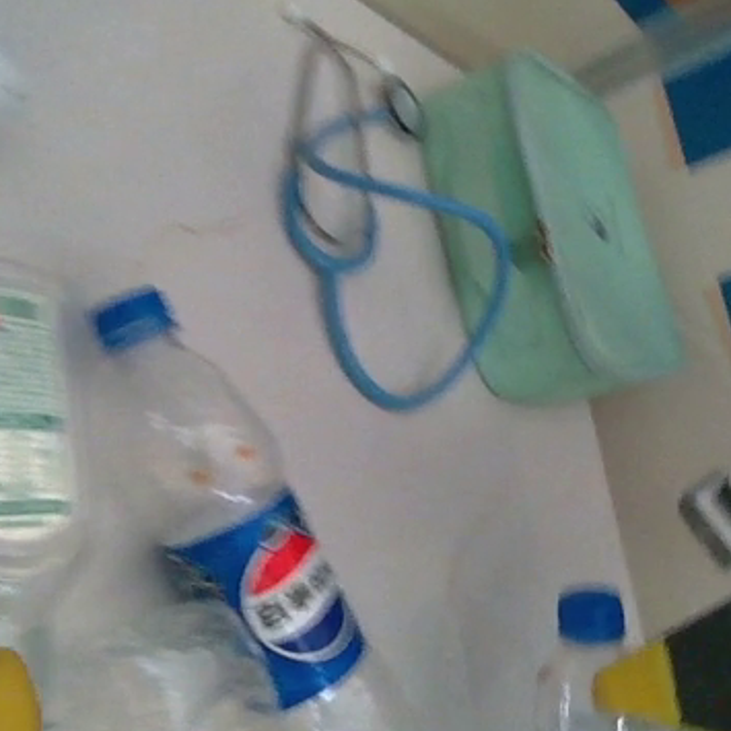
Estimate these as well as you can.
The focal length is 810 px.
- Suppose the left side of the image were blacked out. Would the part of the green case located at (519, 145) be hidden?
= no
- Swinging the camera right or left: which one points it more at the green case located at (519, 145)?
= right
